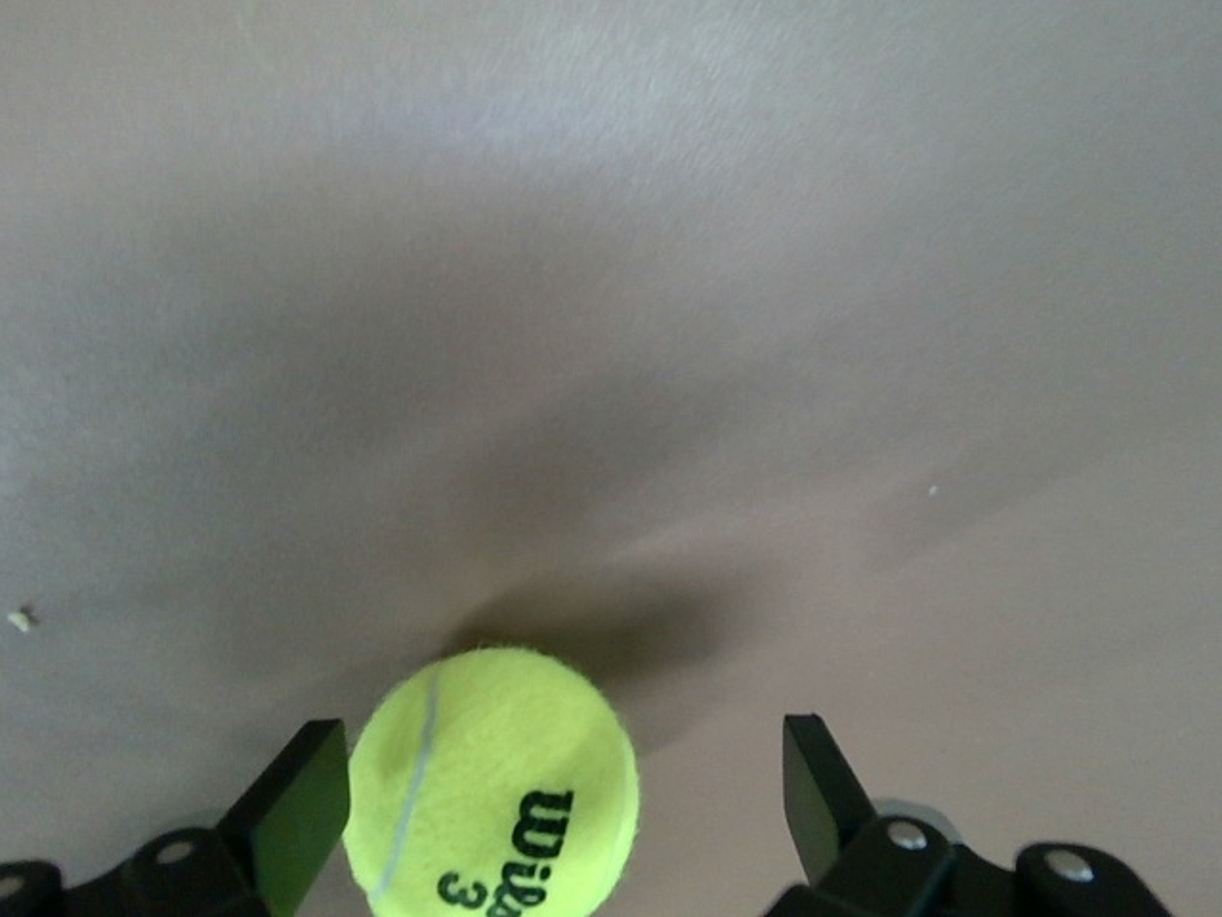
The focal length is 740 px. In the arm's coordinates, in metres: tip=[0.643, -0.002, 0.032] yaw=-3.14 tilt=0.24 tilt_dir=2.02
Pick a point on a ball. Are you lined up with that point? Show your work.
Ball: pixel (493, 780)
Where the gripper would land: (567, 730)
Error right in the image ≈ -0.015 m
Error up in the image ≈ 0.002 m
Image right, in the arm's axes = (cos(yaw), sin(yaw)) = (cos(-3.14), sin(-3.14)) = (-1.000, -0.002)
Image up, in the arm's axes = (-sin(yaw), cos(yaw)) = (0.002, -1.000)
Move = error right * image right + error up * image up = -0.015 * (-1.000, -0.002) + 0.002 * (0.002, -1.000) = (0.015, -0.002) m
New position = tip + move = (0.643, -0.002) + (0.015, -0.002) = (0.658, -0.004) m
Distance to move = sqrt(0.015^2 + (-0.002)^2) = 0.015 m
Lined up (within 0.02 m)? 0.015 < 0.02, so yes
